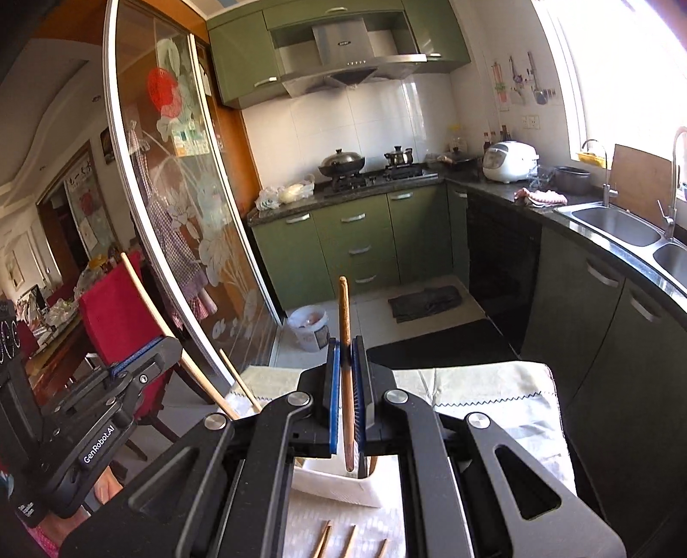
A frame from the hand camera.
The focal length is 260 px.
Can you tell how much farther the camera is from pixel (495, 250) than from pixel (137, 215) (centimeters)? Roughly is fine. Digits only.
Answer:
48
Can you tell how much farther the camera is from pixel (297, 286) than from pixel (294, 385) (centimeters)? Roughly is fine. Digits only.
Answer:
135
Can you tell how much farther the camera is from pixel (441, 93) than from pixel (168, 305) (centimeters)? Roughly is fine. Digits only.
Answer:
51
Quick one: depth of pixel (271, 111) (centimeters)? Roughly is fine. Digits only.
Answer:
169
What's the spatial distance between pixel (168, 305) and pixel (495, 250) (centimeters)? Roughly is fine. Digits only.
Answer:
163
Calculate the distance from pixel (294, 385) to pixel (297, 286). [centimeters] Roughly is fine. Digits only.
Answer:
138
